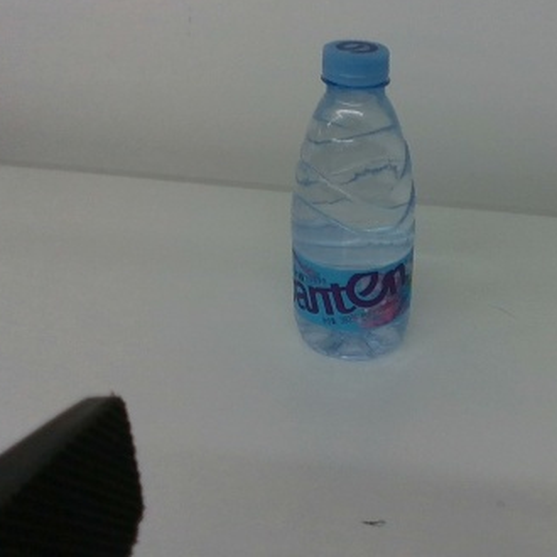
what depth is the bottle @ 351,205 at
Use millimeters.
358 millimeters.
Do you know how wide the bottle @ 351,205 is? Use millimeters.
60 millimeters.
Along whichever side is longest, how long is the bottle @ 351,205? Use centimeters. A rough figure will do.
16 centimeters.
